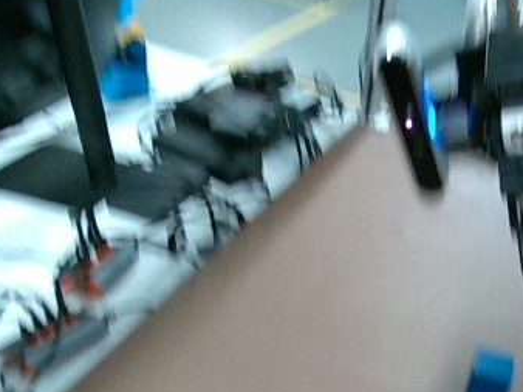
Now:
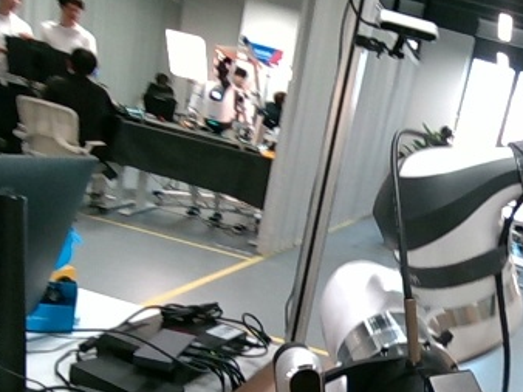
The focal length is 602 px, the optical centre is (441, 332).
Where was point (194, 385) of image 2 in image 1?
[271, 153]
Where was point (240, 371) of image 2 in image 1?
[316, 140]
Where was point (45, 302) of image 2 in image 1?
[116, 64]
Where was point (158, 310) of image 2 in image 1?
[229, 74]
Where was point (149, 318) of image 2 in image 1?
[221, 83]
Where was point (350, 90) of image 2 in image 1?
out of view
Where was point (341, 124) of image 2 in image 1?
out of view
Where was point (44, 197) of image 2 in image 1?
out of view
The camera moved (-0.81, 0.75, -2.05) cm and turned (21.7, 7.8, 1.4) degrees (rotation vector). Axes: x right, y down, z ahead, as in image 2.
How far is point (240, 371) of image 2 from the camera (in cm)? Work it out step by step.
Match in image 1: (316, 140)
Lens distortion: small
With the camera's turn undone = (316, 140) rotated by (-21.7, -7.8, -1.4) degrees = (233, 376)
Shift in x = 233 - 240 = -7 px, too small to triangulate
Depth by eye ≈ 128.4 cm
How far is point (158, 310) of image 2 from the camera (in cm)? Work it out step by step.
Match in image 1: (229, 74)
Lens distortion: small
With the camera's turn undone = (229, 74) rotated by (-21.7, -7.8, -1.4) degrees = (150, 315)
Shift in x = 150 - 158 = -8 px, too small to triangulate
Depth by eye ≈ 133.3 cm
